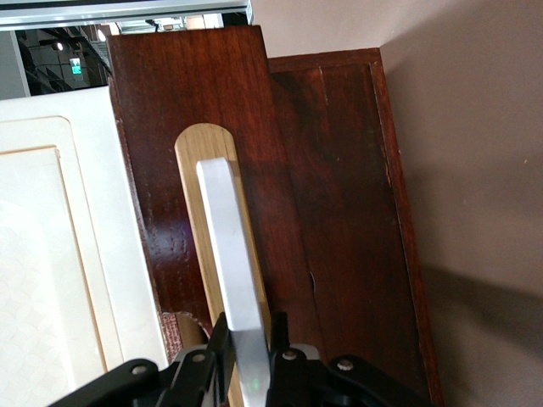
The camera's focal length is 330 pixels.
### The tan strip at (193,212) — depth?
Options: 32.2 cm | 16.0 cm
16.0 cm

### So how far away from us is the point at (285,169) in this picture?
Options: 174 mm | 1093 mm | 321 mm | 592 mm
174 mm

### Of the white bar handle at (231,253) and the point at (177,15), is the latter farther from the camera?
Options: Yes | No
Yes

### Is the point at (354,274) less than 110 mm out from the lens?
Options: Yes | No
No

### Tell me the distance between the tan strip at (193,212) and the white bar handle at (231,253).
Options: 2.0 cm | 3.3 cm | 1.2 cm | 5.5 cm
3.3 cm

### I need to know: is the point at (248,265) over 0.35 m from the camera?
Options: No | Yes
No

